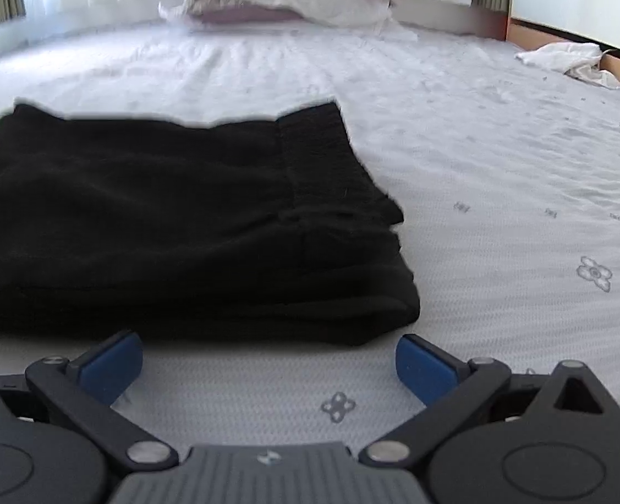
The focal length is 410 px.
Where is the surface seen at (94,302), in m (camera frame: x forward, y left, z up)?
(0.146, 0.085, -0.021)

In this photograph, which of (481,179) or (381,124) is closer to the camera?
(481,179)

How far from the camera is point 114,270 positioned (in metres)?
0.157

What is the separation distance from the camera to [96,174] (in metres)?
0.223

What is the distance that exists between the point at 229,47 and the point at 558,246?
0.825m

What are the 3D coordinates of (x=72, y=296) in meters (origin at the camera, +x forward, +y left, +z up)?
(0.145, 0.095, -0.019)

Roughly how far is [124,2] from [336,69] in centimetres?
130.2

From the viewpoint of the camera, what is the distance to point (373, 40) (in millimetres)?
1018

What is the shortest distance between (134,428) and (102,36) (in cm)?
156.1

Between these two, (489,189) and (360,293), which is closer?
(360,293)

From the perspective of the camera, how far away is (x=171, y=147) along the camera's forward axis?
0.264 meters

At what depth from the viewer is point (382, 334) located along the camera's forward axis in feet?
0.563

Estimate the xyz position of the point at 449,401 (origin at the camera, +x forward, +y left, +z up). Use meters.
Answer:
(0.073, -0.027, -0.029)

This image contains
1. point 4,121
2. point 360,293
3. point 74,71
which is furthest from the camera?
point 74,71

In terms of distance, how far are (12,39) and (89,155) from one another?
6.010 feet

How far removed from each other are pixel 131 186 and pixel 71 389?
173mm

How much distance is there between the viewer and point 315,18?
1.111 metres

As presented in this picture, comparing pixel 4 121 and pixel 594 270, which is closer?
pixel 594 270

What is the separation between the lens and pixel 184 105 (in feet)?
1.445

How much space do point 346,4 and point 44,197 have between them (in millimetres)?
1198

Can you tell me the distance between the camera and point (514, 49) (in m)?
1.244

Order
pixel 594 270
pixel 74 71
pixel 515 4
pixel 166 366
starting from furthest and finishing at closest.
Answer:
pixel 515 4, pixel 74 71, pixel 594 270, pixel 166 366

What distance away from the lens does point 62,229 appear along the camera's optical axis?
17.7 cm
